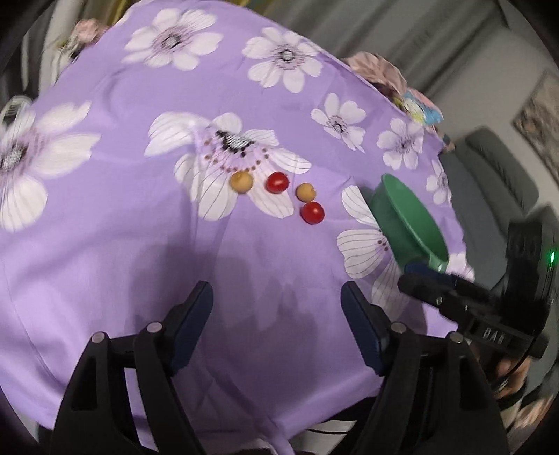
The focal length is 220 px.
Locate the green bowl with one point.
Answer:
(409,224)

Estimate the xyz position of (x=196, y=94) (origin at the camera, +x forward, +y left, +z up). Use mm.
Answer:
(332, 163, 260)

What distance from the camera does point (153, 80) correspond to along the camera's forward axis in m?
0.290

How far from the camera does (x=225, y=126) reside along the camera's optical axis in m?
0.311

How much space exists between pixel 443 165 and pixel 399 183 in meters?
0.699

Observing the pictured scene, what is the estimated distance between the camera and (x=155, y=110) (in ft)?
0.811

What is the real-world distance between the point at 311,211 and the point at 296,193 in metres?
0.050

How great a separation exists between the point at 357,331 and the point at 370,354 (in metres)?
0.017

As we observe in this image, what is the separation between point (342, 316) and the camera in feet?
0.699

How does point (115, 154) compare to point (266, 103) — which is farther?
point (266, 103)

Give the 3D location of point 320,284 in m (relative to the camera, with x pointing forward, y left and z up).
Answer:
(0.229, -0.044, -0.061)

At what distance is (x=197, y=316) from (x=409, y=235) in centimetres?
28.7

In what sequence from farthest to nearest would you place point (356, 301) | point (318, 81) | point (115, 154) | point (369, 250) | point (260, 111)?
1. point (318, 81)
2. point (260, 111)
3. point (369, 250)
4. point (115, 154)
5. point (356, 301)

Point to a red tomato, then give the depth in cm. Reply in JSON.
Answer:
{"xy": [277, 182], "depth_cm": 27.1}

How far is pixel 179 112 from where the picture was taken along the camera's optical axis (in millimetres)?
275

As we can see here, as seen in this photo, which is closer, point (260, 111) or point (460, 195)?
point (260, 111)

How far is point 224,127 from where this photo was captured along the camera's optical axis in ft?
1.006

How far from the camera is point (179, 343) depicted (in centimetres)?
6.7

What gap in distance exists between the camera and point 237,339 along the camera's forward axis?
0.147 m
